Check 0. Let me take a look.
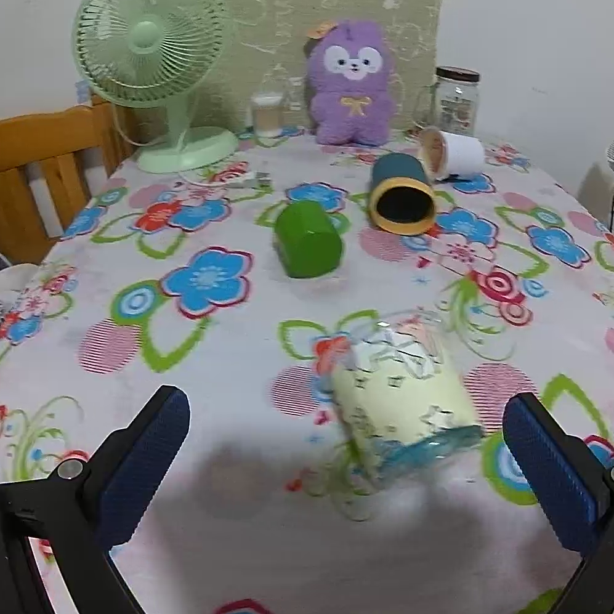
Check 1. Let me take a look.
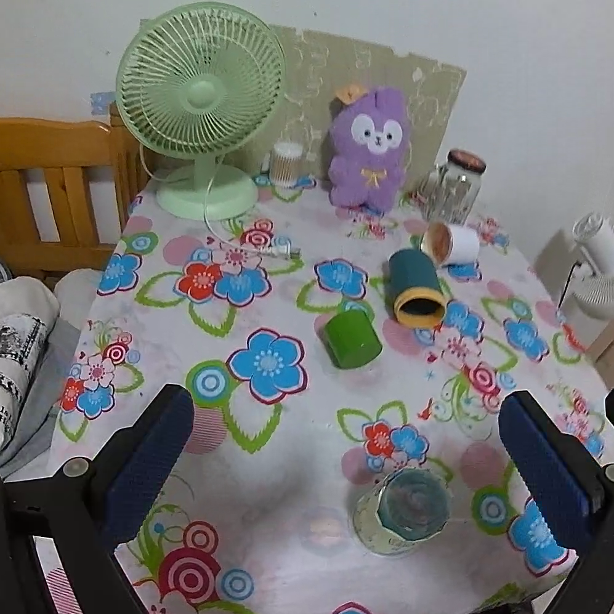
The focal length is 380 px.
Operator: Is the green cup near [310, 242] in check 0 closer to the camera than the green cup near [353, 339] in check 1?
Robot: Yep.
